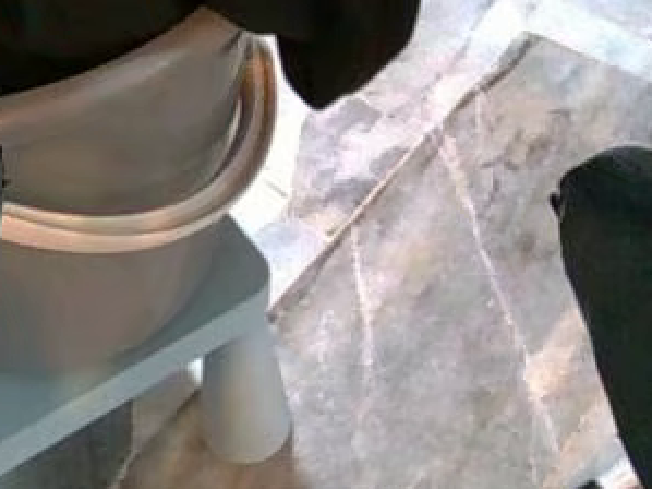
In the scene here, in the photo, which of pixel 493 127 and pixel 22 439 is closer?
pixel 22 439

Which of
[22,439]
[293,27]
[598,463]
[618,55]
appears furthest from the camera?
[618,55]

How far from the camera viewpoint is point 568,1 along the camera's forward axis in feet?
3.71

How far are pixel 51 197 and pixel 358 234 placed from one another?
23.50 inches

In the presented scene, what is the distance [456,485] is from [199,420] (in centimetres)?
22.7

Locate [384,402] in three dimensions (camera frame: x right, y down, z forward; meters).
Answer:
(0.050, 0.141, 0.830)

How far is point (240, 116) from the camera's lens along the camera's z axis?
44.4cm

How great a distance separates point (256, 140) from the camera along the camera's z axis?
0.46 metres

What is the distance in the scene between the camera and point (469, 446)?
2.687ft

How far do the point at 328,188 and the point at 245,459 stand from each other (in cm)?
30.2

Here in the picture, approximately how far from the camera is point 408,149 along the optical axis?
3.233 ft

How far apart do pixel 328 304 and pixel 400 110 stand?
0.26 metres

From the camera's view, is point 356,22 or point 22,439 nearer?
point 356,22

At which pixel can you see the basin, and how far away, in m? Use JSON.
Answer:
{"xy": [149, 204], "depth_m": 0.387}

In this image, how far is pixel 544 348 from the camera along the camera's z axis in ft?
2.88

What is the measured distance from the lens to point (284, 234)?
0.91 metres

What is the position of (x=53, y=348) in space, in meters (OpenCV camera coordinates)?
(-0.159, 0.061, 0.509)

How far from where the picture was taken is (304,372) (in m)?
0.84
